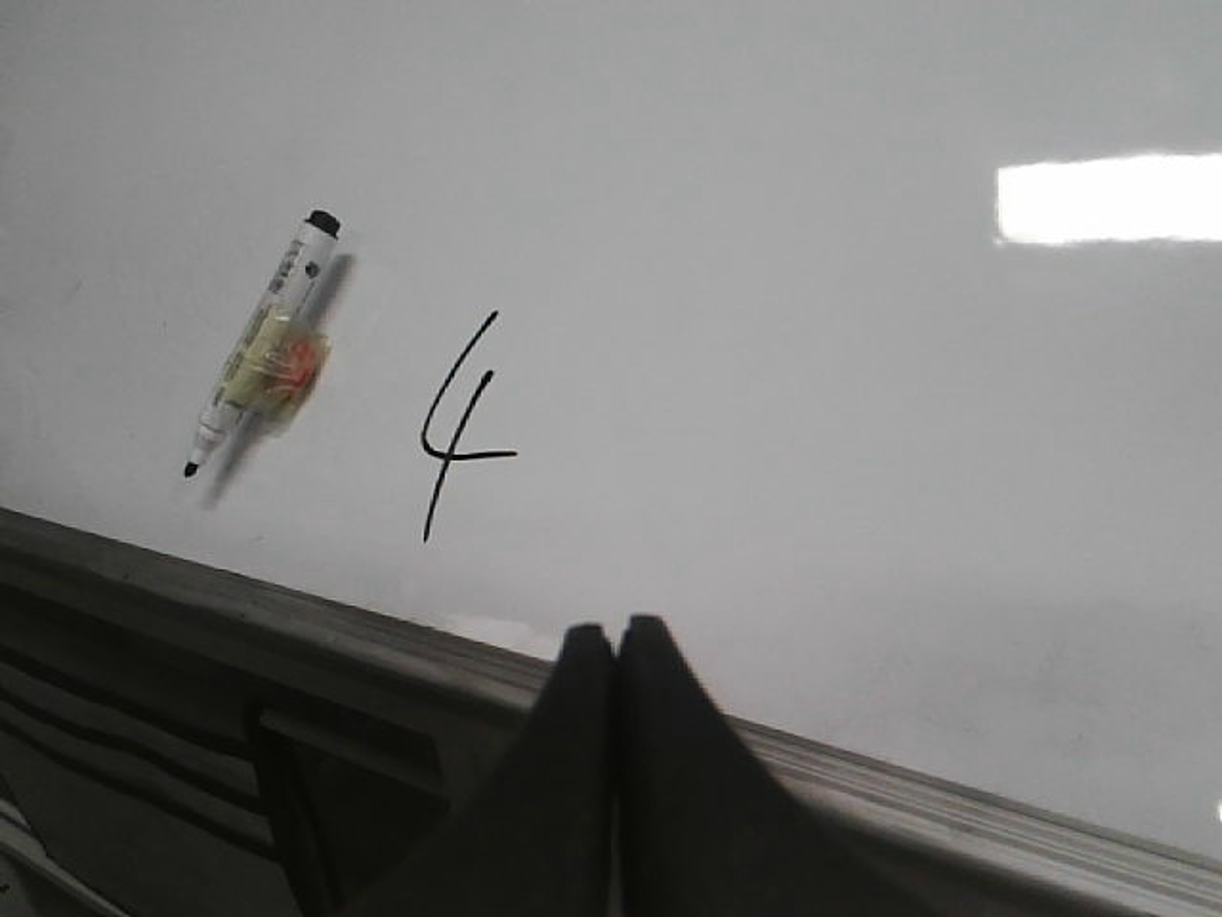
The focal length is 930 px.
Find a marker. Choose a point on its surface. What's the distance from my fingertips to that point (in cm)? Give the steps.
Where the fingertips would meet: pixel (624, 692), depth ≈ 11.7 cm
Marker: pixel (239, 390), depth ≈ 41.2 cm
Forward = object depth - fingertip depth = 41.2 - 11.7 = 29.5 cm
Right of the fingertips ≈ -16.7 cm
Down from the fingertips ≈ -5.3 cm
Distance = √(forward² + right² + down²) = √(29.5² + (-16.7)² + (-5.3)²) = 34.3 cm
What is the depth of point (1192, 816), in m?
0.22
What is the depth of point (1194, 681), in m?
0.23
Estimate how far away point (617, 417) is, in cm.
34.1
